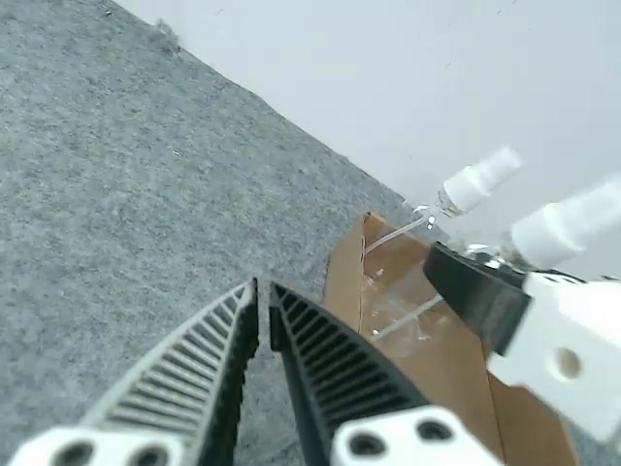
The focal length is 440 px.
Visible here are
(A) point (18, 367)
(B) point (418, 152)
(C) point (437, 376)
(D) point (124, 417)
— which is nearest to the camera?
(D) point (124, 417)

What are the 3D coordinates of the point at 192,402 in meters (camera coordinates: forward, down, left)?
(0.085, 0.033, 0.021)

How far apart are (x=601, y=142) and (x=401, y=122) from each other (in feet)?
0.61

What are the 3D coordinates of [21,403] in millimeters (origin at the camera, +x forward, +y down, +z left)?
(173, 67, 111)

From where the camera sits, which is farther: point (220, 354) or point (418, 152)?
point (418, 152)

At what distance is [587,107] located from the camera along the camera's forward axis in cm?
39.9

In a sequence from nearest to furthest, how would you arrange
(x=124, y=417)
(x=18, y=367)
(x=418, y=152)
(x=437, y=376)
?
(x=124, y=417) → (x=18, y=367) → (x=437, y=376) → (x=418, y=152)

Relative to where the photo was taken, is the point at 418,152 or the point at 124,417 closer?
the point at 124,417

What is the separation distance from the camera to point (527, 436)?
0.950 feet

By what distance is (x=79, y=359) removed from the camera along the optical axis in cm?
19.4

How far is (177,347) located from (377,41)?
0.36 m

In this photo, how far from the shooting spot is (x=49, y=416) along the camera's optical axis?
0.574ft

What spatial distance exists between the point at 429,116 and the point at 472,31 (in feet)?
0.27

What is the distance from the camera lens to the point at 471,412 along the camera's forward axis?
30.3 cm

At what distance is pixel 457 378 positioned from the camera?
31.9 cm

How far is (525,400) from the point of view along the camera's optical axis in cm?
30.4

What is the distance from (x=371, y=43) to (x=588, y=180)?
0.25 meters

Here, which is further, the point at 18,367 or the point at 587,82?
the point at 587,82

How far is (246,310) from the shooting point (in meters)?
0.12

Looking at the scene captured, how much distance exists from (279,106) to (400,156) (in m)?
0.13

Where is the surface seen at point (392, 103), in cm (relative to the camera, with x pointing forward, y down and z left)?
(42.3, -12.2, -8.4)

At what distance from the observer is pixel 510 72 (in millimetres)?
392
